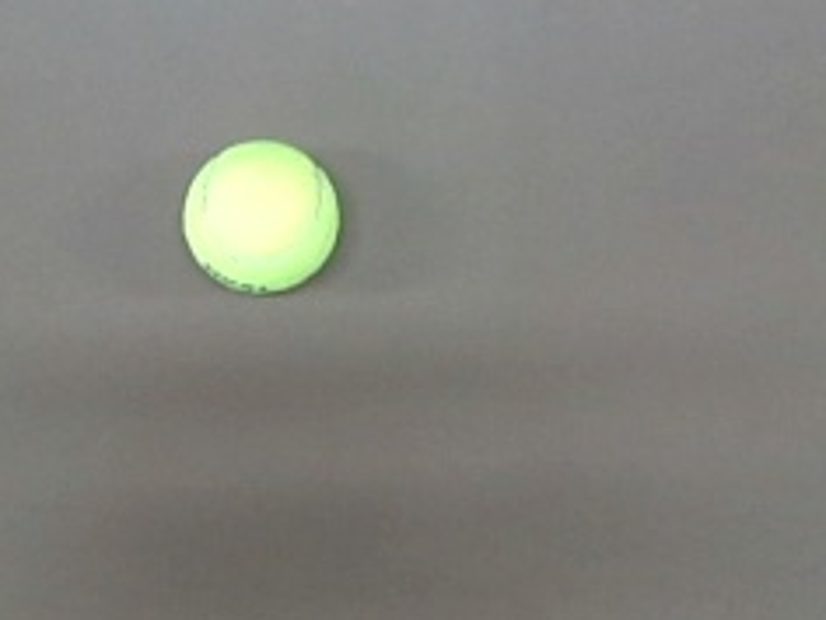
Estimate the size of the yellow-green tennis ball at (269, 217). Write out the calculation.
Real size ≈ 6.6 cm
Edges: (183, 217), (337, 217)
Size in pixels = 337 − 183 = 154 px
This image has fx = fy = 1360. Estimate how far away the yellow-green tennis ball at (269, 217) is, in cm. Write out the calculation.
Distance from the camera = focal length × real size ÷ size in pixels = 1360 × 6.6 ÷ 154 = 58.3 cm
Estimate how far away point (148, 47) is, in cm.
61.2
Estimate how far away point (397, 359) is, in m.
0.63
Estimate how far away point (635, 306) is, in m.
0.63
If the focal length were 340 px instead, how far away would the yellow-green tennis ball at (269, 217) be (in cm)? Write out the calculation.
Distance from the camera = focal length × real size ÷ size in pixels = 340 × 6.6 ÷ 154 = 14.6 cm
